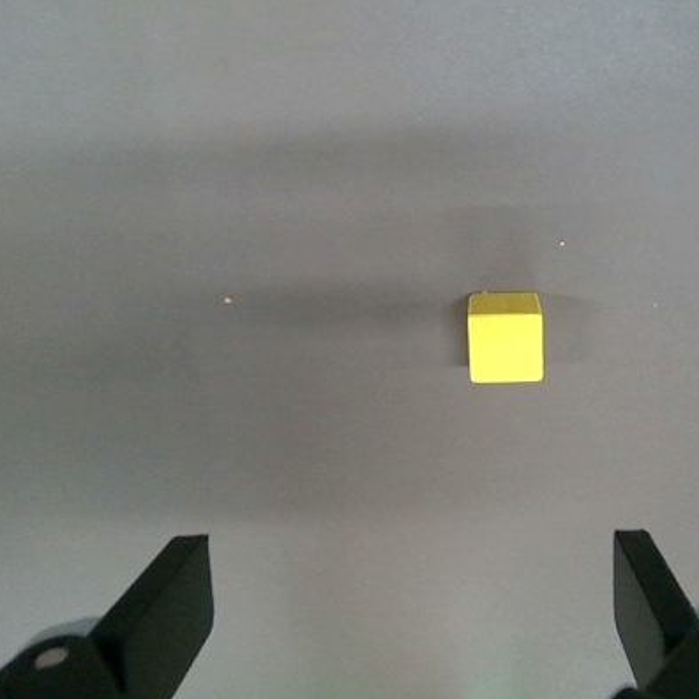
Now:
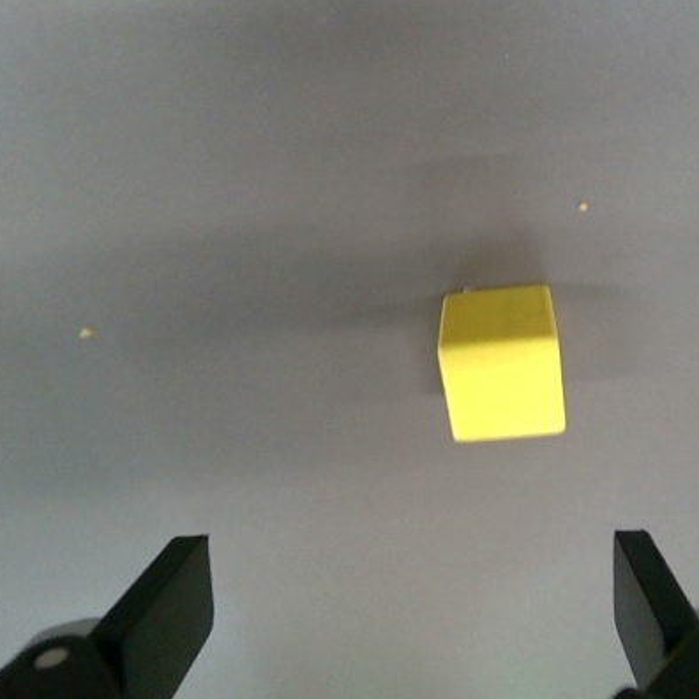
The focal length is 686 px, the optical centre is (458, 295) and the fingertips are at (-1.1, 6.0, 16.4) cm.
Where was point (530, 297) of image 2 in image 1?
[525, 296]
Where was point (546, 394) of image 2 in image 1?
[533, 351]
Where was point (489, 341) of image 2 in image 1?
[499, 314]
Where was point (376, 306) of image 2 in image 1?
[423, 299]
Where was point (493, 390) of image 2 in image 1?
[499, 346]
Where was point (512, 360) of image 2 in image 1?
[513, 326]
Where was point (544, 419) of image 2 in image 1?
[531, 371]
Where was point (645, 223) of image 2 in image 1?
[602, 257]
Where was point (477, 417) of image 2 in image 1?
[487, 364]
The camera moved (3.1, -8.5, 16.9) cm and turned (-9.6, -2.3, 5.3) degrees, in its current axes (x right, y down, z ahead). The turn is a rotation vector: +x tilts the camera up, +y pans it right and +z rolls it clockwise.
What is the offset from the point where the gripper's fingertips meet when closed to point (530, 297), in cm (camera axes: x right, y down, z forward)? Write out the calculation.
Same point in image 1: (525, 296)
Lens distortion: small
Corrected for the turn = (525, 296) rotated by (9.6, 2.3, -5.3) degrees = (549, 172)
Shift in y = 172 - 297 = -125 px
Pixels from centre = 172 - 295 = -123 px
Depth = (focal length × move down - pixels from centre × move ahead) / shift = (686 × (-8.5) - (-123) × 16.9) / (-125) = (-5831 - (-2078.7)) / (-125) = -3752.3 / (-125) = 30.0 cm
Right of the camera = (x - centre x) × depth / focal length = (530 - 458) × 30.0 / 686 = 3.1 cm
Down from the camera = (y - centre y) × depth / focal length = (297 - 295) × 30.0 / 686 = 0.1 cm
From the fingertips = (right, down, depth) - fingertips = (3.1, 0.1, 30.0) - (-1.1, 6.0, 16.4) = (4.2, -5.9, 13.6) cm
Between the fingers? no
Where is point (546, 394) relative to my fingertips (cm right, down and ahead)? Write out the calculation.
Same point in image 1: (533, 351)
Lens distortion: small
Corrected for the turn = (533, 351) rotated by (9.6, 2.3, -5.3) degrees = (561, 227)
Shift in y = 227 - 394 = -167 px
Pixels from centre = 227 - 295 = -68 px
Depth = (focal length × move down - pixels from centre × move ahead) / shift = (686 × (-8.5) - (-68) × 16.9) / (-167) = (-5831 - (-1149.2)) / (-167) = -4681.8 / (-167) = 28.0 cm
Right of the camera = (x - centre x) × depth / focal length = (546 - 458) × 28.0 / 686 = 3.6 cm
Down from the camera = (y - centre y) × depth / focal length = (394 - 295) × 28.0 / 686 = 4.0 cm
From the fingertips = (right, down, depth) - fingertips = (3.6, 4.0, 28.0) - (-1.1, 6.0, 16.4) = (4.7, -2.0, 11.6) cm
Between the fingers? no
